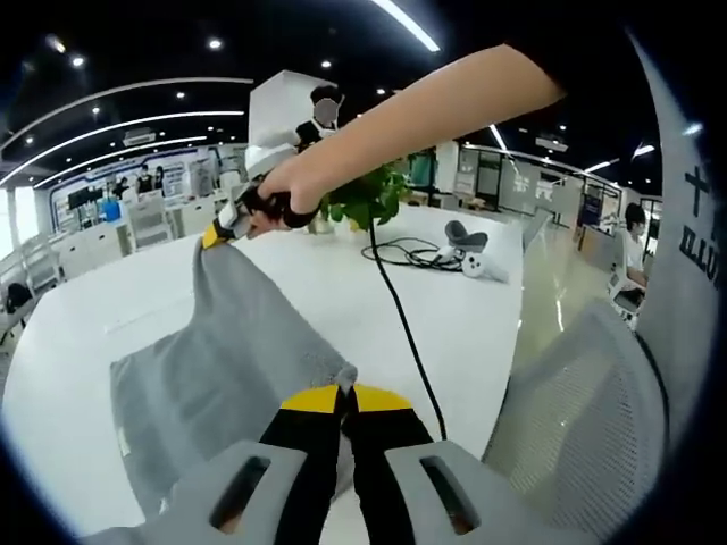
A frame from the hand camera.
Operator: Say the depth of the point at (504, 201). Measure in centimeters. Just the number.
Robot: 516.3
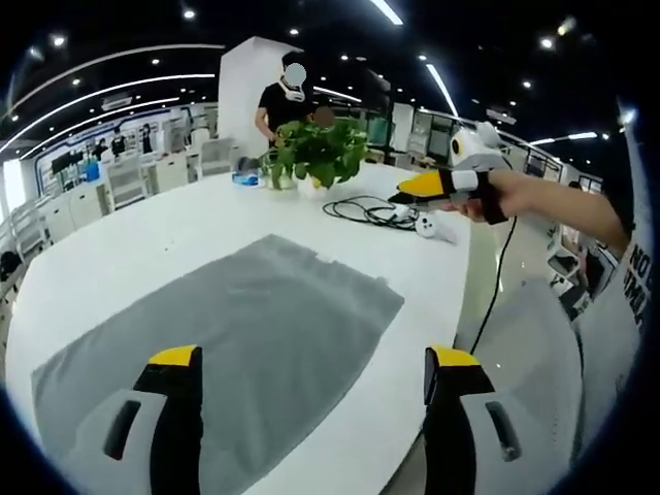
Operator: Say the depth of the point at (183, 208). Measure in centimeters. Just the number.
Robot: 65.3
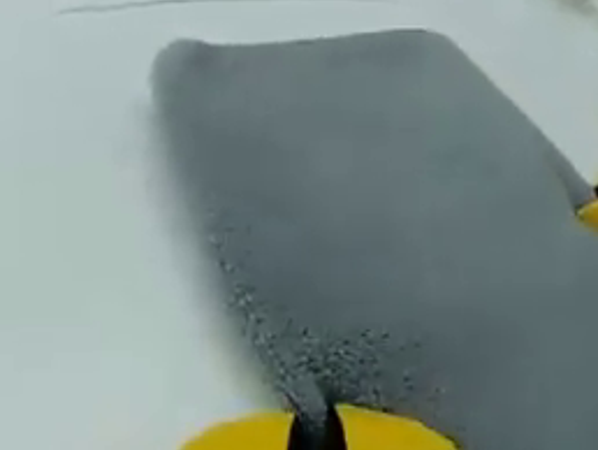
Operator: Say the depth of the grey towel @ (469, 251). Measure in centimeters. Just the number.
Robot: 16.7
